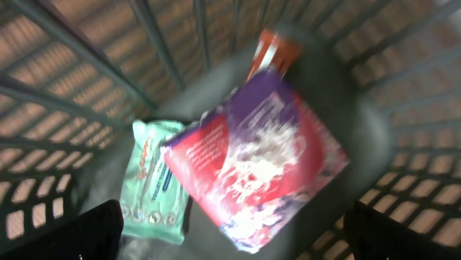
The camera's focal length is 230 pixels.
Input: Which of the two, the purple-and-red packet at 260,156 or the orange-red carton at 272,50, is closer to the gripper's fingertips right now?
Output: the purple-and-red packet
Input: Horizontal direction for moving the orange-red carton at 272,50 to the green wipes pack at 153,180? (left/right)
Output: left
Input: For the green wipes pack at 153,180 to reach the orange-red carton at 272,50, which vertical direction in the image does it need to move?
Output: up
